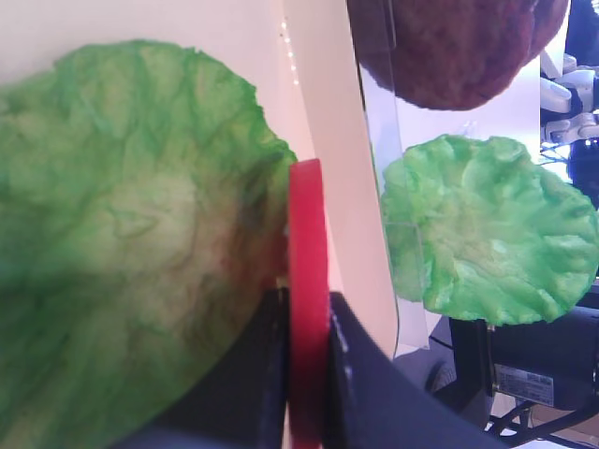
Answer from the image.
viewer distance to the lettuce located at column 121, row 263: 11.4 centimetres
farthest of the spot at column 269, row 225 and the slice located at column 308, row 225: The spot at column 269, row 225
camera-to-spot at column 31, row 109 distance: 9.5 centimetres
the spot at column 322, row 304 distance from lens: 9.3 centimetres
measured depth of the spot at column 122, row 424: 11.7 centimetres
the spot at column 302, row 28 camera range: 18.4 centimetres
